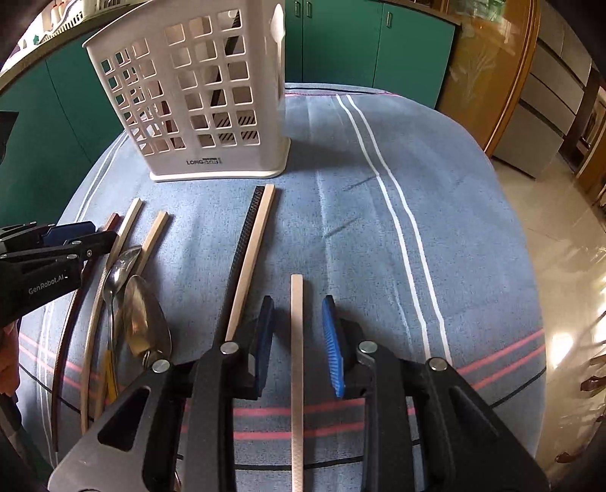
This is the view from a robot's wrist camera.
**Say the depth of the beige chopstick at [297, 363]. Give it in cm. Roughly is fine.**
11 centimetres

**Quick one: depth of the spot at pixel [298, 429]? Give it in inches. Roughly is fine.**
4 inches

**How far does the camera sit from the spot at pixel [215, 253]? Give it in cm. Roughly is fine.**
15 centimetres

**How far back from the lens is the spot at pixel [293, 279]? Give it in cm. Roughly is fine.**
14 centimetres

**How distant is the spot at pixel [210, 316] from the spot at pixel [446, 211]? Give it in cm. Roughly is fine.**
19 centimetres

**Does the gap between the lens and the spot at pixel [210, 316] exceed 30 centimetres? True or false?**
False

